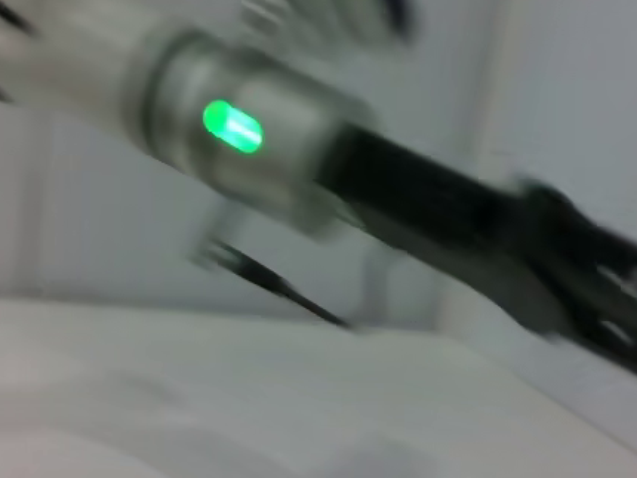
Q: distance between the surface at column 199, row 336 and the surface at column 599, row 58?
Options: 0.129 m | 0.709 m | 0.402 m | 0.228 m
0.402 m
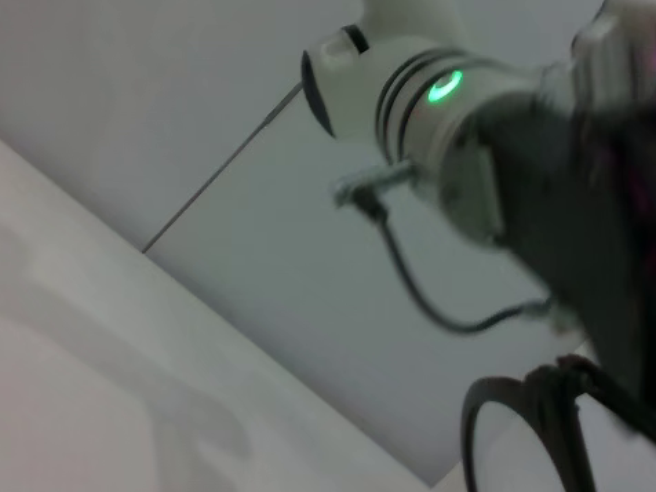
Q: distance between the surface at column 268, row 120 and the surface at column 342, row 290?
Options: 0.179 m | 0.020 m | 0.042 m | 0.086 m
0.179 m
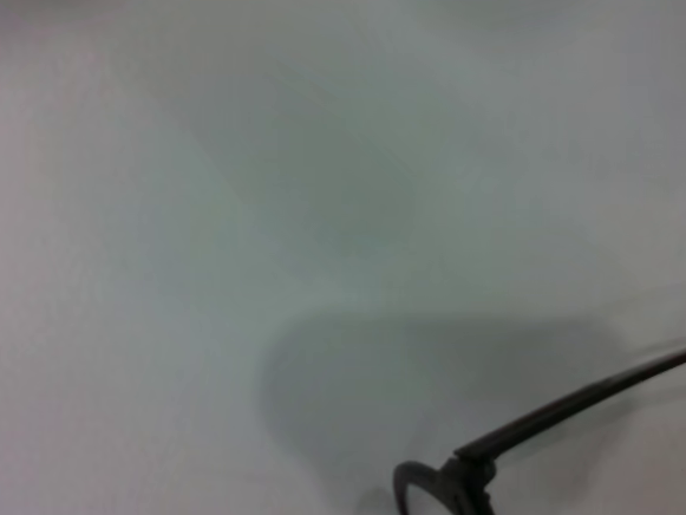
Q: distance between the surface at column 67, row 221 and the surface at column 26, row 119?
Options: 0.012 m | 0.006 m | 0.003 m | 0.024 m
0.024 m
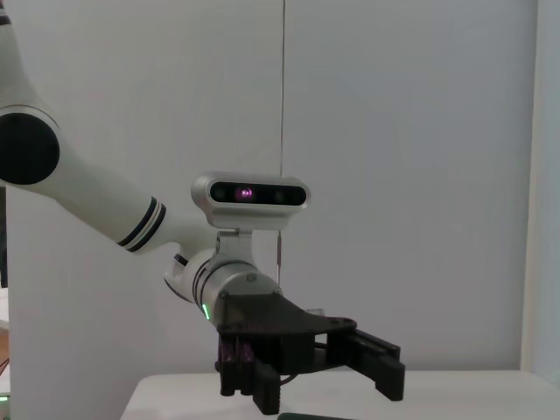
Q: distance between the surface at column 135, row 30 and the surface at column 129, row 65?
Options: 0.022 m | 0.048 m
0.048 m
